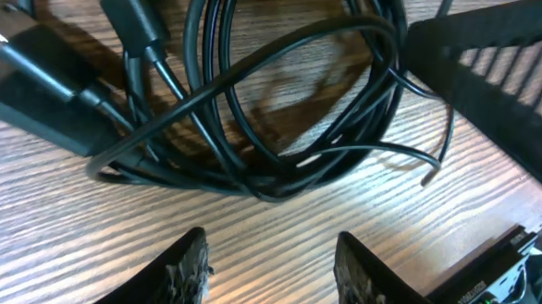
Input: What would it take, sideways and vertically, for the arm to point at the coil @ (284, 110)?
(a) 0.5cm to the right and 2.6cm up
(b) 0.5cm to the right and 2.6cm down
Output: (a)
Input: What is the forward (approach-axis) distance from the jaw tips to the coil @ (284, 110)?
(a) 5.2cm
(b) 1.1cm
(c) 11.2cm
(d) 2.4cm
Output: (a)
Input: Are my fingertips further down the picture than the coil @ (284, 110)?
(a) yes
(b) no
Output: (a)
